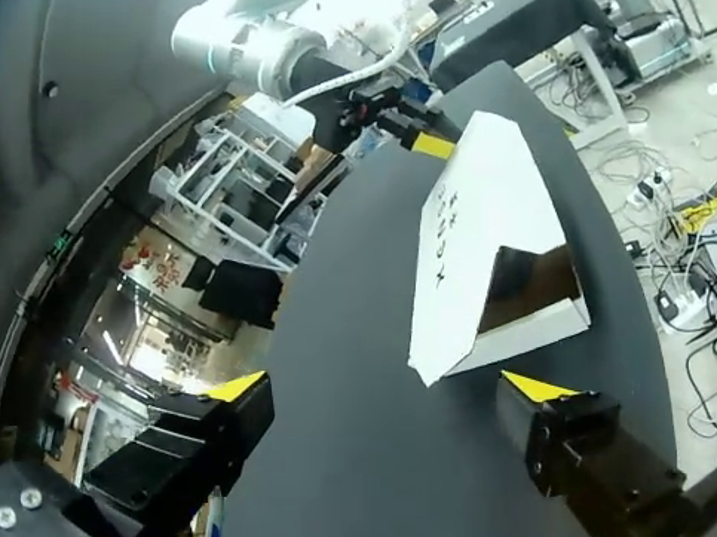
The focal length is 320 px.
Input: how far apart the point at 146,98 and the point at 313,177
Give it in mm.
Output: Approximately 2814 mm.
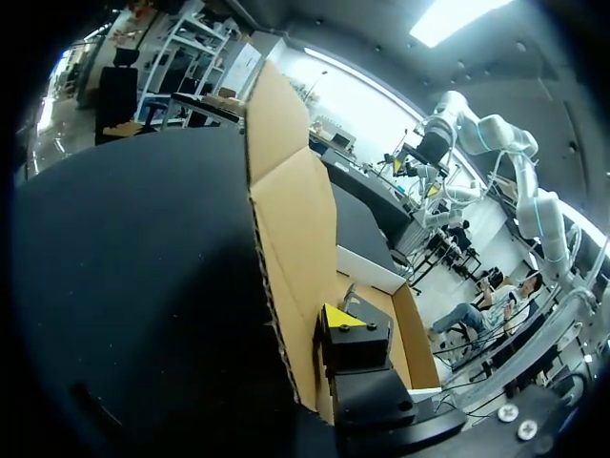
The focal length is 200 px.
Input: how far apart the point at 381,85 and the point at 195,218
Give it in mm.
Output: Approximately 4563 mm.
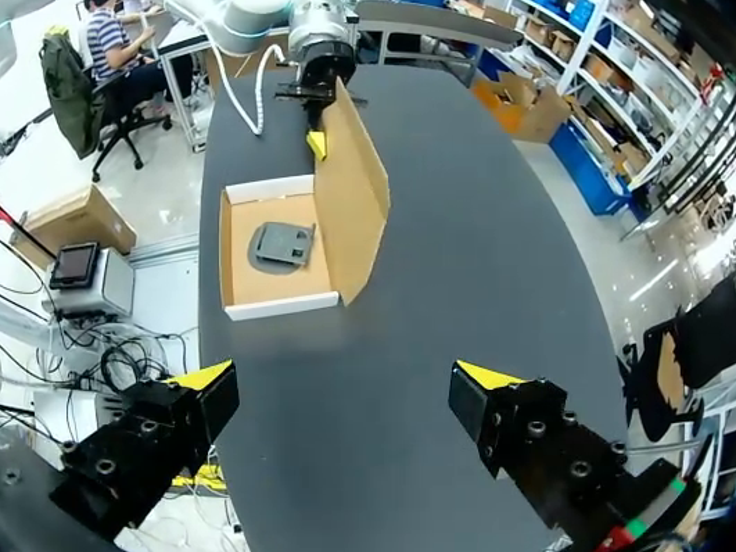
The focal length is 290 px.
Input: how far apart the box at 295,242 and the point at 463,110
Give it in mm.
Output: Approximately 574 mm.
